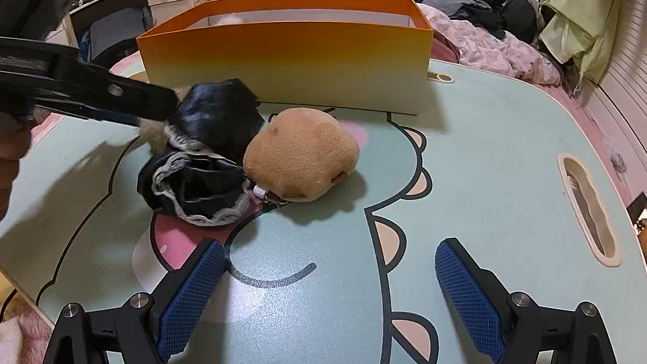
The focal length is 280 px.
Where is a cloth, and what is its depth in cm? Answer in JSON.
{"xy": [203, 151], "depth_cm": 12.3}
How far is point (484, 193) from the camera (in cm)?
14.5
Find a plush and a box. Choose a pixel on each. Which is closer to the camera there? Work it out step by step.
Plush: at (302, 156), depth ≈ 12.6 cm
Box: at (284, 61), depth ≈ 17.8 cm
Compare the depths: 12.6 < 17.8
Closer to the camera: plush
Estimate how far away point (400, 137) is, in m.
0.180
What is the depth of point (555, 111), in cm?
21.9
